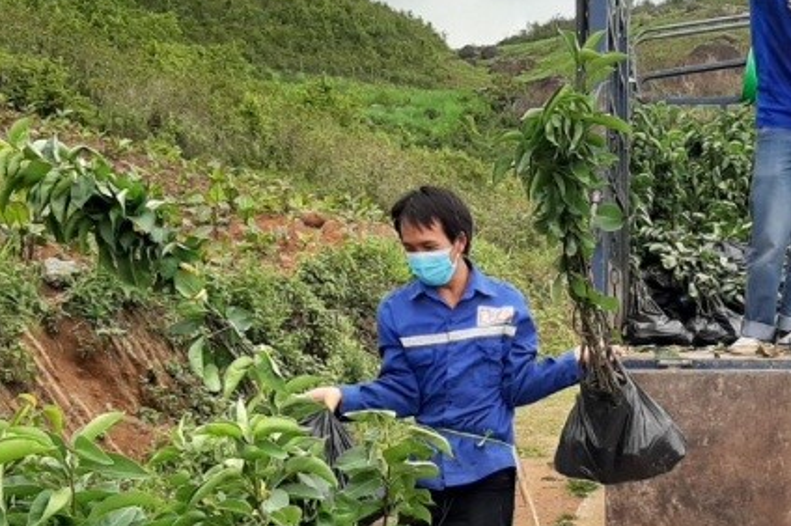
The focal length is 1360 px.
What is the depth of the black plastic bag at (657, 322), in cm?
545.3
